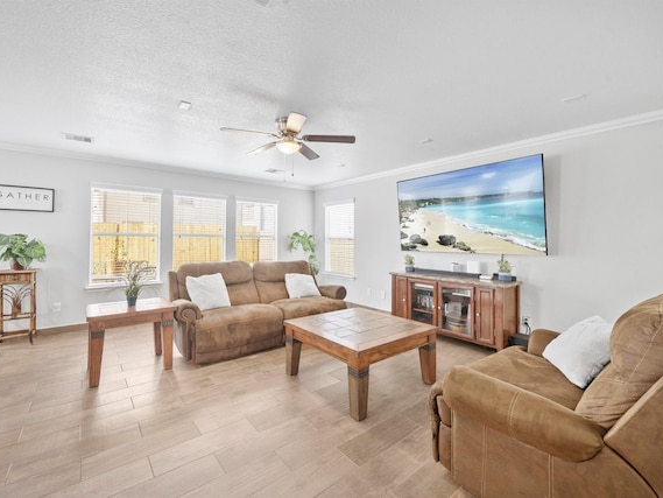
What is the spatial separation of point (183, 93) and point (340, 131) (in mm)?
1596

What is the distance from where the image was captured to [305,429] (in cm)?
209

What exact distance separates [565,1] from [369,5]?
102cm

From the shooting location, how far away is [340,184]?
20.6ft

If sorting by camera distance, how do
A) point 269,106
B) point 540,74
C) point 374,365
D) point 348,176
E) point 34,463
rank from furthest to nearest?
1. point 348,176
2. point 374,365
3. point 269,106
4. point 540,74
5. point 34,463

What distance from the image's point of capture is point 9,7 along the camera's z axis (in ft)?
5.09

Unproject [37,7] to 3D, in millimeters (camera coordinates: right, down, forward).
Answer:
(-1577, -1293, 1559)

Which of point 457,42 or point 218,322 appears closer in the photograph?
point 457,42

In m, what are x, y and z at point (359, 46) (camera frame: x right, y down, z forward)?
(0.17, -1.29, 1.92)

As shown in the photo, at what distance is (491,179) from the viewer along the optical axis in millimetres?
3914

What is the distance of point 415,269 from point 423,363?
227 cm

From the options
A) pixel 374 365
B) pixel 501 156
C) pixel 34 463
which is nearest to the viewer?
pixel 34 463

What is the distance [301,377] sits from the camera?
9.58ft

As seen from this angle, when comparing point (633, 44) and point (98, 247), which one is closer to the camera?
point (633, 44)

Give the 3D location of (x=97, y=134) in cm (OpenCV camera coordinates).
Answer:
(-276, -134, 344)

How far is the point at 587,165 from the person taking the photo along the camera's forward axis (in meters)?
3.35

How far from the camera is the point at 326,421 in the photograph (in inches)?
86.5

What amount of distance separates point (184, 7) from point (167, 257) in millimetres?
4243

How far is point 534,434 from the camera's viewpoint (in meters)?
1.27

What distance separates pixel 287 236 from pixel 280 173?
60.7 inches

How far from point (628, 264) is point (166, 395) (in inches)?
180

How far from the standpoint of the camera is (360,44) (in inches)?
75.1

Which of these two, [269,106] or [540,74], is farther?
[269,106]
